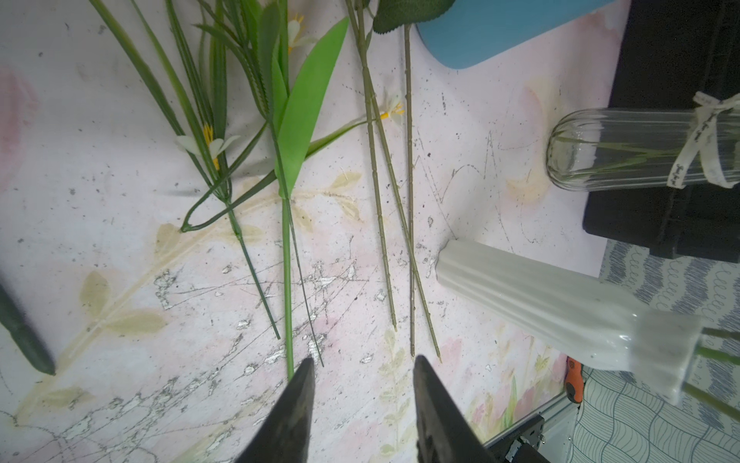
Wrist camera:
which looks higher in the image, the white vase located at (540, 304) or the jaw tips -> the white vase located at (540, 304)
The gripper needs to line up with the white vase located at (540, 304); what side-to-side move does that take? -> 13.3 cm right
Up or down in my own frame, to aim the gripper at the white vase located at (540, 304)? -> down
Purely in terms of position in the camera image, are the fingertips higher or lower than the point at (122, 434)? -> higher
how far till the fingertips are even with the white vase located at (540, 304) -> 8.7 cm
